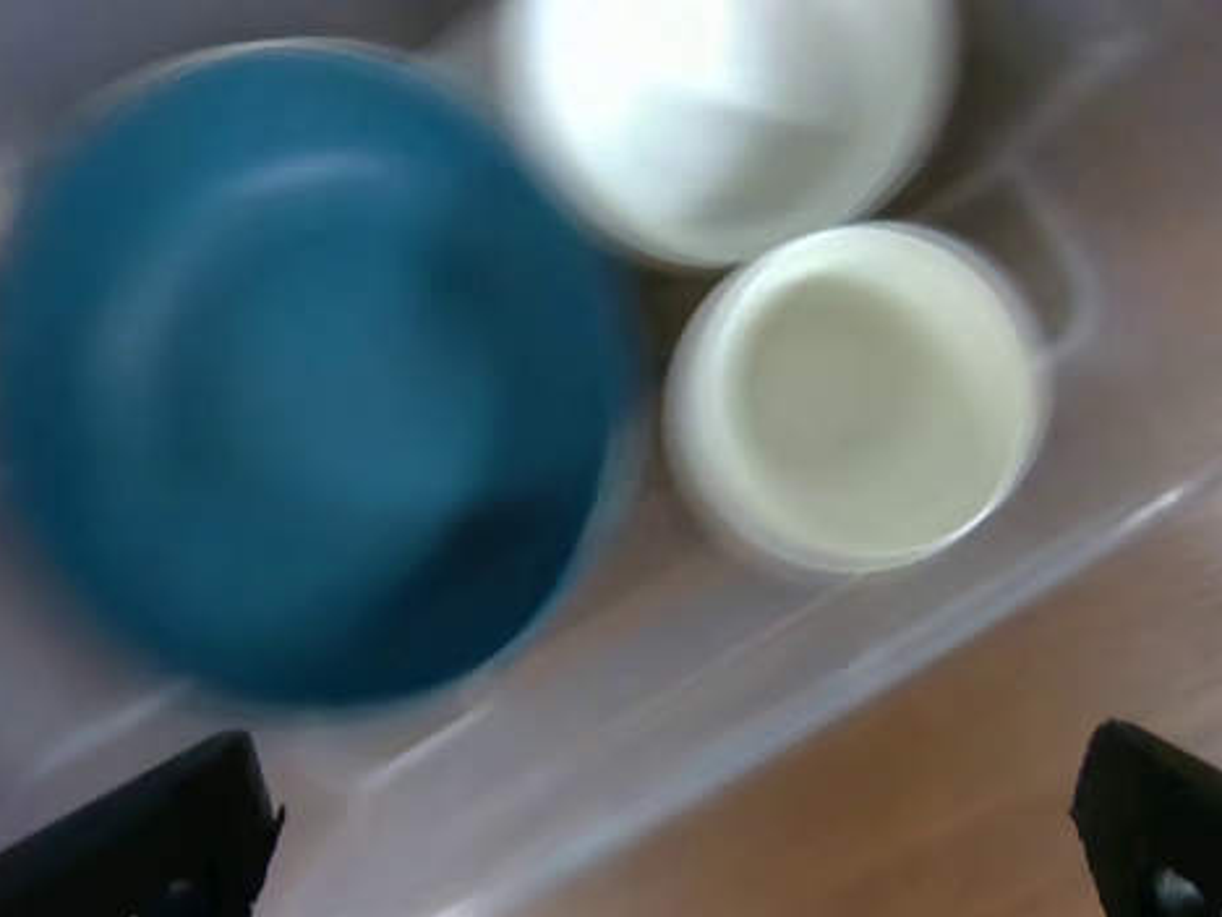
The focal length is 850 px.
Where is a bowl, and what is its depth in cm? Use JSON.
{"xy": [312, 364], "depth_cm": 30.5}
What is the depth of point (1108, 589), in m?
0.326
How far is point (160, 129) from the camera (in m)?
0.255
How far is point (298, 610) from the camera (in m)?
0.296
